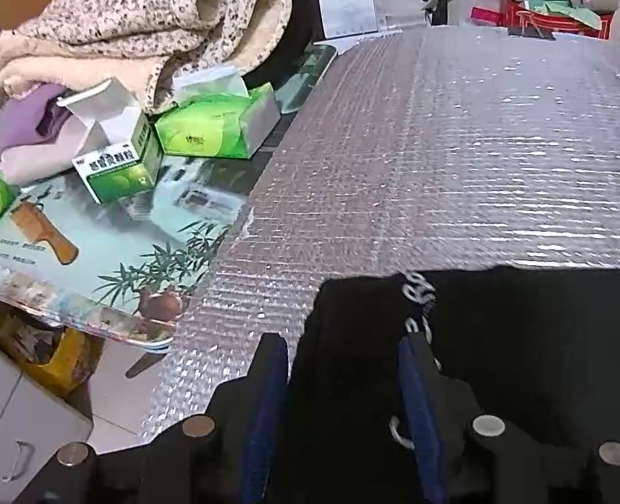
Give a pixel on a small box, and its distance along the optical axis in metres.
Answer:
[116, 161], 0.454 metres

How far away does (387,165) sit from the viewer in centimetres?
23.9

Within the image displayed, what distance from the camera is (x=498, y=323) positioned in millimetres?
138

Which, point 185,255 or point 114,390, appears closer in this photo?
point 185,255

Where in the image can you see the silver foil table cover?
(557, 161)

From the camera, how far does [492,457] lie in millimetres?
68

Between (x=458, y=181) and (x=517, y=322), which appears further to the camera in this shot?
(x=458, y=181)

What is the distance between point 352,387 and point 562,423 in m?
0.07

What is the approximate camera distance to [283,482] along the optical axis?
12.0 cm

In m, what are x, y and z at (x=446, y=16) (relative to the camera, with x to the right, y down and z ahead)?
(0.387, -0.682, 1.053)

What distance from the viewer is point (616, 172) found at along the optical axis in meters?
0.20

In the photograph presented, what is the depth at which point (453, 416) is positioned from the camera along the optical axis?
8.2cm

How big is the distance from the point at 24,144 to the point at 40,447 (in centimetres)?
64.2

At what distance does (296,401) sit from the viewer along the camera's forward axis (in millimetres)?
138

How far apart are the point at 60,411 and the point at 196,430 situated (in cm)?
95.6

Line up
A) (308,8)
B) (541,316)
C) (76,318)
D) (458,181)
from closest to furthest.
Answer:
(541,316)
(458,181)
(76,318)
(308,8)

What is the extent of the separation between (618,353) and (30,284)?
529mm

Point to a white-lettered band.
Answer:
(419,293)

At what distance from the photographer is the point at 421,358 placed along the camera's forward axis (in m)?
0.10

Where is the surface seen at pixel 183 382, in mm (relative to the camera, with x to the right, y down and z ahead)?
(-55, 57, 173)

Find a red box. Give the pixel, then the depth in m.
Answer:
[557,20], 0.757 m
